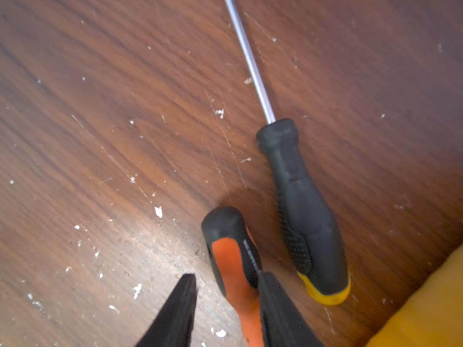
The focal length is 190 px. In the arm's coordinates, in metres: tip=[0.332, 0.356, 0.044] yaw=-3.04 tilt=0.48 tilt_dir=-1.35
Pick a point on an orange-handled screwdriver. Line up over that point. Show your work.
Orange-handled screwdriver: pixel (232, 262)
Spot straight below the gripper: (219, 285)
Error right in the image ≈ 0.006 m
Error up in the image ≈ 0.011 m
Image right, in the arm's axes = (cos(yaw), sin(yaw)) = (cos(-3.04), sin(-3.04)) = (-0.995, -0.101)
Image up, in the arm's axes = (-sin(yaw), cos(yaw)) = (0.101, -0.995)
Move = error right · image right + error up · image up = 0.006 · (-0.995, -0.101) + 0.011 · (0.101, -0.995) = (-0.005, -0.012) m
Goal = tip + move = (0.332, 0.356) + (-0.005, -0.012) = (0.327, 0.344) m
Distance to move = √((-0.005)² + (-0.012)²) = 0.013 m
Lined up before the move (within 0.02 m)? 0.013 < 0.02, so yes
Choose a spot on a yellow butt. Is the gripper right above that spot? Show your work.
Yellow butt: pixel (331, 297)
Spot straight below the gripper: (219, 285)
Error right in the image ≈ 0.053 m
Error up in the image ≈ -0.003 m
Image right, in the arm's axes = (cos(yaw), sin(yaw)) = (cos(-3.04), sin(-3.04)) = (-0.995, -0.101)
Image up, in the arm's axes = (-sin(yaw), cos(yaw)) = (0.101, -0.995)
Move = error right · image right + error up · image up = 0.053 · (-0.995, -0.101) + (-0.003) · (0.101, -0.995) = (-0.053, -0.002) m
Goal = tip + move = (0.332, 0.356) + (-0.053, -0.002) = (0.279, 0.354) m
Distance to move = √((-0.053)² + (-0.002)²) = 0.053 m
Lined up (within 0.02 m)? 0.053 ≥ 0.02, so no
